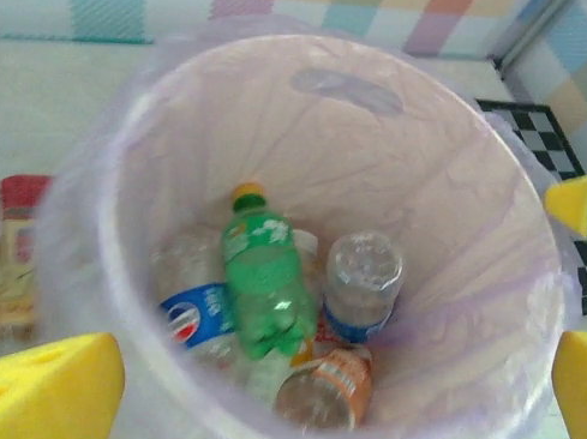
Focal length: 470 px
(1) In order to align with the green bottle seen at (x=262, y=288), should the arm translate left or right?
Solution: Left
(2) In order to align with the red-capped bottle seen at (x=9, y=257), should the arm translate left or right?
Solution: Left
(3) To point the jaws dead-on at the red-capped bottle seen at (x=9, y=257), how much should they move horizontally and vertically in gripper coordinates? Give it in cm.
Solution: Left: 27.5 cm / down: 15.9 cm
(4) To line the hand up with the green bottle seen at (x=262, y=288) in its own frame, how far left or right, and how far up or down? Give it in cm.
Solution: Left: 5.3 cm / down: 15.0 cm
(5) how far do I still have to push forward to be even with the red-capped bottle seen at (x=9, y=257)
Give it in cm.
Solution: 25.9 cm
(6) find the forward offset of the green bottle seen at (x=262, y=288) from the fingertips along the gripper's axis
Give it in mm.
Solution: 207 mm
